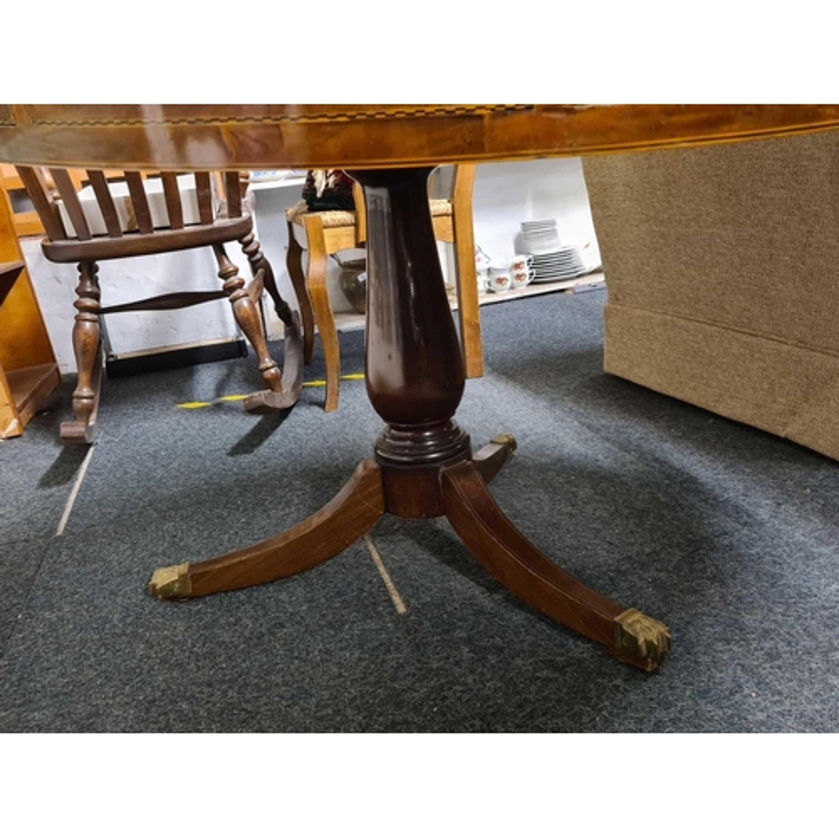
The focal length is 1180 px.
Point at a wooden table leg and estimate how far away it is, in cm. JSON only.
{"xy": [423, 445], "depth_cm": 177.0}
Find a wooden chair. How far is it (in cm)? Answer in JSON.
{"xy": [158, 234], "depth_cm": 237.6}
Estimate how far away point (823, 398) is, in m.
2.030
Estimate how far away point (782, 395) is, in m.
2.102
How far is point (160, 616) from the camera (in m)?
1.797
